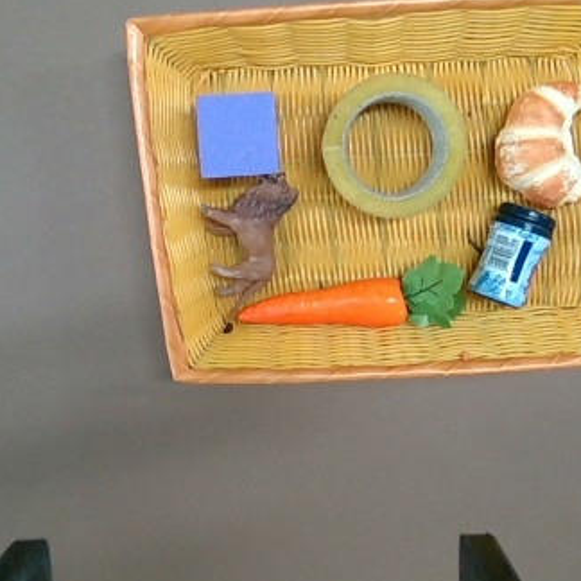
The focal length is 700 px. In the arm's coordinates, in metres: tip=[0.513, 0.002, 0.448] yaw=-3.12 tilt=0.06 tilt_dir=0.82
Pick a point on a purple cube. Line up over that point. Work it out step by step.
Purple cube: at (235, 135)
Where the gripper would land: (307, 283)
Gap right in the image ≈ -0.049 m
Gap up in the image ≈ 0.121 m
Image right, in the arm's axes = (cos(yaw), sin(yaw)) = (cos(-3.12), sin(-3.12)) = (-1.000, -0.022)
Image up, in the arm's axes = (-sin(yaw), cos(yaw)) = (0.022, -1.000)
Move = gap right * image right + gap up * image up = -0.049 * (-1.000, -0.022) + 0.121 * (0.022, -1.000) = (0.052, -0.120) m
New position = tip + move = (0.513, 0.002) + (0.052, -0.120) = (0.565, -0.118) m
Distance to move = sqrt(0.052^2 + (-0.120)^2) = 0.131 m
Lined up before the move (within 0.02 m)? 0.131 >= 0.02, so no
